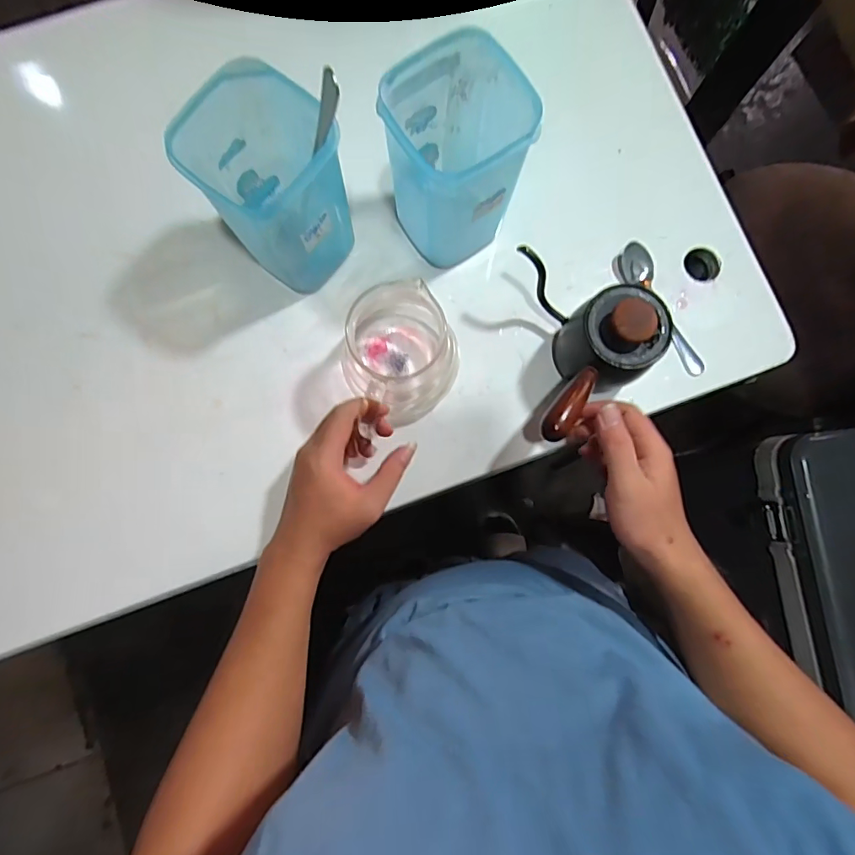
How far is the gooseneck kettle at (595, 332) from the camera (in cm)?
41.7
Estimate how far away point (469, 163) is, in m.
0.364
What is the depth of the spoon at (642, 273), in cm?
46.5
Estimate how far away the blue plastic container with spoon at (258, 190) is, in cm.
40.2
